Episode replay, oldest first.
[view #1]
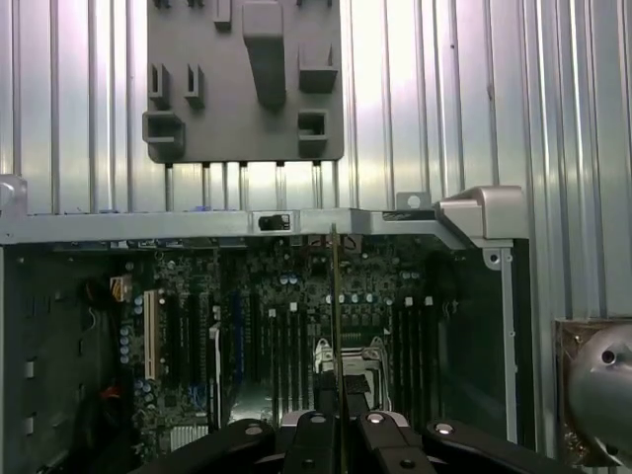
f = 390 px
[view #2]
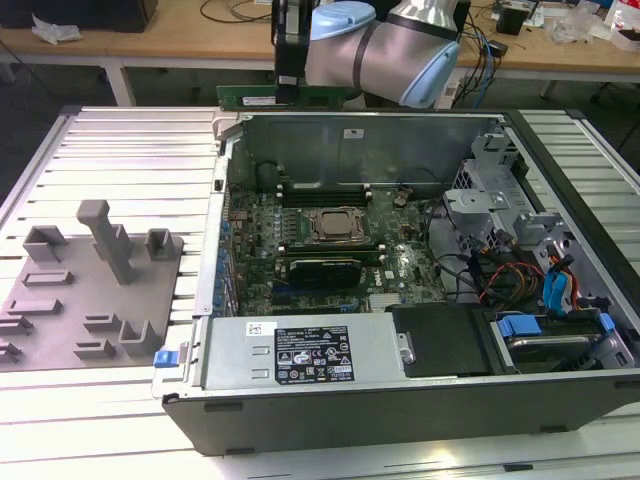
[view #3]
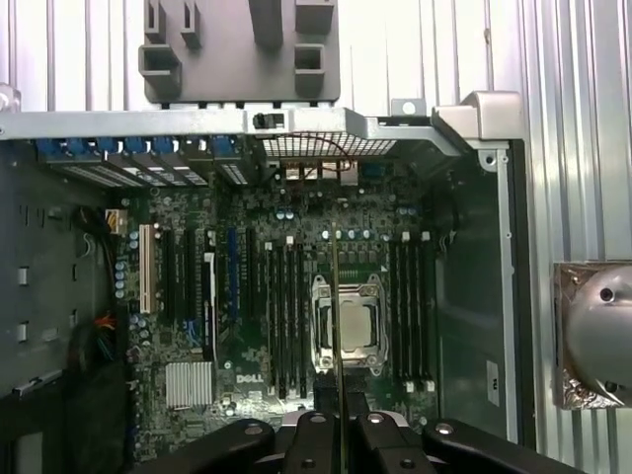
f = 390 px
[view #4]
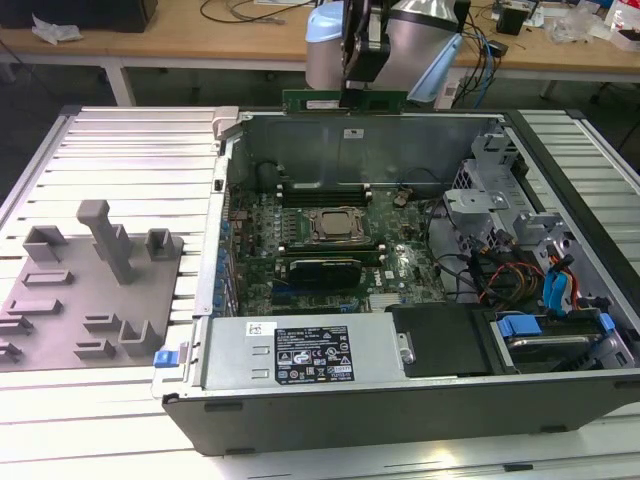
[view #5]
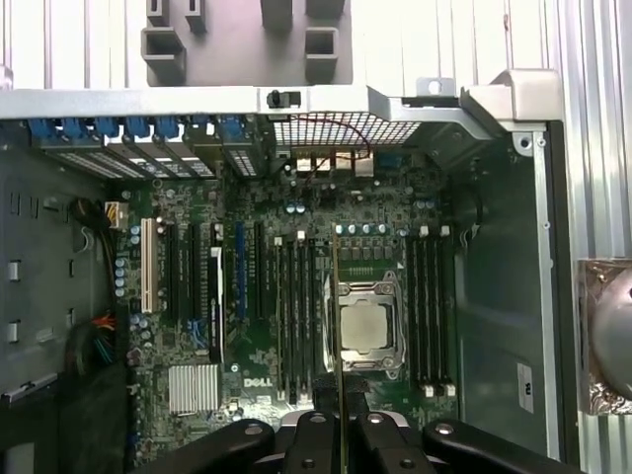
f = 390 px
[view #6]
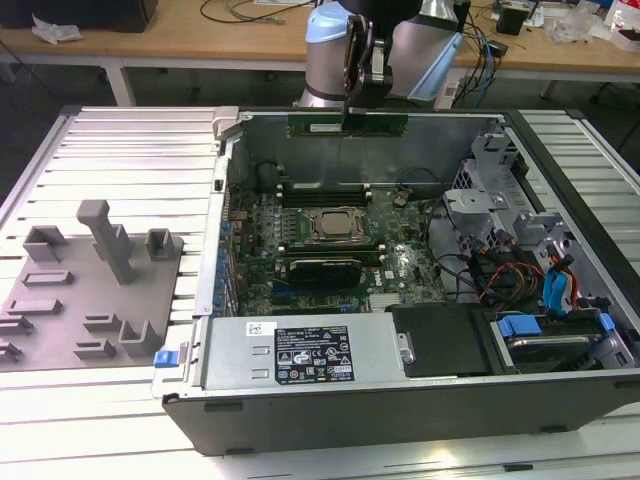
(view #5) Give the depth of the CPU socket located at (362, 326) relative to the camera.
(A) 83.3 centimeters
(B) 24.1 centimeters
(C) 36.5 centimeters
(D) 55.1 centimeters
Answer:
C
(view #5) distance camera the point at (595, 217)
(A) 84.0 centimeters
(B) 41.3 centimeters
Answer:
B
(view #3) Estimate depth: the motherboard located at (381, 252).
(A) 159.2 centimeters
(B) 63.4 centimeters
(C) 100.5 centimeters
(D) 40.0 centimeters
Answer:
D
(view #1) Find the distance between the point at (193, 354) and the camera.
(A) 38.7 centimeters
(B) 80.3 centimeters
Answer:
A
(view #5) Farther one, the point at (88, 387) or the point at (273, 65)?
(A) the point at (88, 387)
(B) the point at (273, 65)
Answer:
B
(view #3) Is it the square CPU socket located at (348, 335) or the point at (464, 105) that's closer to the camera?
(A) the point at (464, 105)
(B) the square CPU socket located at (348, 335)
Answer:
A
